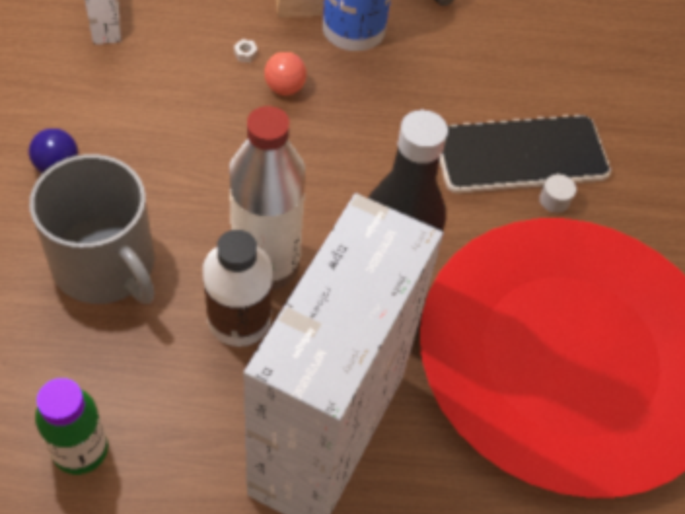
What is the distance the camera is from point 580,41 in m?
1.031

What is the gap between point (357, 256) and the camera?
619 millimetres

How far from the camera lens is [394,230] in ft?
2.071

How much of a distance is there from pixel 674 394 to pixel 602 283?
0.374 ft

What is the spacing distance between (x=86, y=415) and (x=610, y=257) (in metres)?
0.464

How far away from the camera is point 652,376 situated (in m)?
0.824

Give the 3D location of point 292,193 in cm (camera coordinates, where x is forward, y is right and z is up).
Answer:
(74.3, -3.7, 4.7)

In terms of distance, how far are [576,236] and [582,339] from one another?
9.8 centimetres

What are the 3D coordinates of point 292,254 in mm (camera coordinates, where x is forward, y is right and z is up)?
(816, -40, 2)

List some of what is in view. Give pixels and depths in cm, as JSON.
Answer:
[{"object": "plate", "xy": [575, 357], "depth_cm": 82.8}, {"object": "mug", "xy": [92, 215], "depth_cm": 86.4}]

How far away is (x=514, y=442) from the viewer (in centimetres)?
77.5

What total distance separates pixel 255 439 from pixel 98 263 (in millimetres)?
219

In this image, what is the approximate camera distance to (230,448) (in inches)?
30.20

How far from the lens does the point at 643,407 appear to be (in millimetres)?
808

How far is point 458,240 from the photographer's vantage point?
34.95 inches
